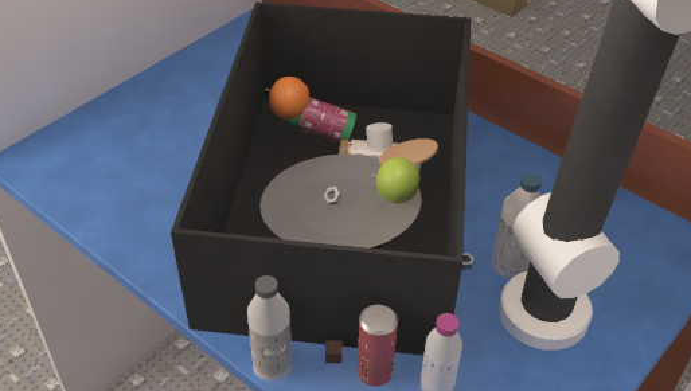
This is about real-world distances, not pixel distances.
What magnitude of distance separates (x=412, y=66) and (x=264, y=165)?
13.55 inches

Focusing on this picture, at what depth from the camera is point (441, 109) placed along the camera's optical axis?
5.538 feet

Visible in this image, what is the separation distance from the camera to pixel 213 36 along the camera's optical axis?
1886 mm

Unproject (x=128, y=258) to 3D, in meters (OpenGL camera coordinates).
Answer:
(-0.366, -0.106, -1.404)

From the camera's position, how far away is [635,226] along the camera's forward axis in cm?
147.9

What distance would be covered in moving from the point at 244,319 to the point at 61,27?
70.2cm

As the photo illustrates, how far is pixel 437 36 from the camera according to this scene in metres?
1.574

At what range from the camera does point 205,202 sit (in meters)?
1.294

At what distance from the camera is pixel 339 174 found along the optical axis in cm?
145.1

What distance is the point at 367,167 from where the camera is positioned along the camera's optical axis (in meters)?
1.454

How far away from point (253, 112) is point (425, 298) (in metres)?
0.603

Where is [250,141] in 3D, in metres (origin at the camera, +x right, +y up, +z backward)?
(-0.182, 0.103, -1.612)

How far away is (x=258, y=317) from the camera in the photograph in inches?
44.92

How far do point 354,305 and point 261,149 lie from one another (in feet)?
1.635

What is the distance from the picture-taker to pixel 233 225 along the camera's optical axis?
1.461 m

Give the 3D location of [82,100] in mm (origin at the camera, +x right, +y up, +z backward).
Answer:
(-533, 194, -1697)
